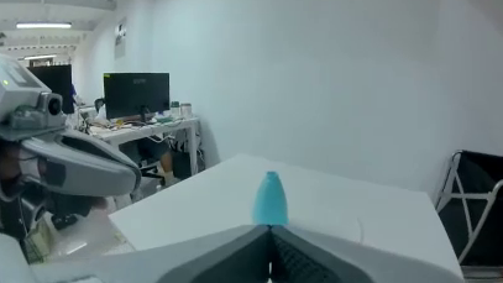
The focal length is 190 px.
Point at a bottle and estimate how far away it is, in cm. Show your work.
Pixel: (270, 198)
Edge pixels: (255, 198), (286, 198)
Size in the image = 286 - 255 = 31 px
Physical size ≈ 6.4 cm
Depth = focal length × physical size / size in the image = 190 × 6.4 / 31 = 39.2 cm
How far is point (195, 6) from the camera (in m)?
1.682
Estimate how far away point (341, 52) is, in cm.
119.7
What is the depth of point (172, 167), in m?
1.931
